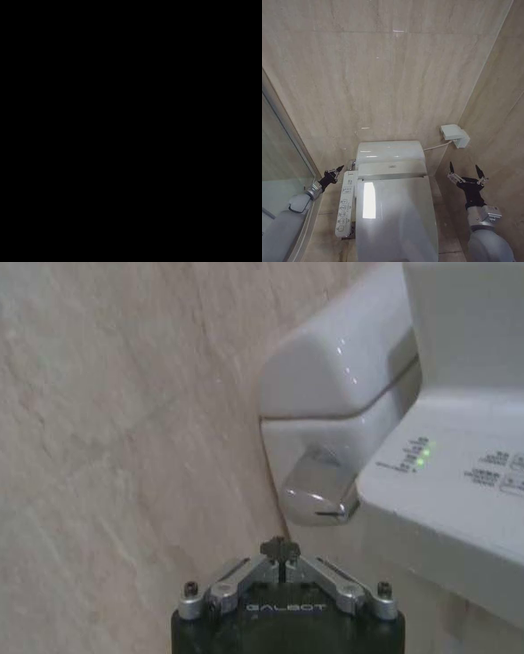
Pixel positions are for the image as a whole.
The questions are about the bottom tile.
The range from the camera to the spot at pixel (331, 477) is 25.9 centimeters.
The spot at pixel (348, 637) lies at a distance from the spot at pixel (196, 592) of about 6.2 centimeters.
Looking at the spot at pixel (196, 592) and the chrome flush lever at pixel (317, 492), the one further back is the chrome flush lever at pixel (317, 492).
Measured from the camera, the spot at pixel (392, 626) is 11.4 centimeters away.
When the spot at pixel (397, 526) and the spot at pixel (348, 637) are compared by distance to the camera, the closer is the spot at pixel (348, 637).
The spot at pixel (19, 268) lies at roughly 27.8 centimeters from the camera.
Judging by eye, the spot at pixel (412, 542) is 16.3 centimeters from the camera.
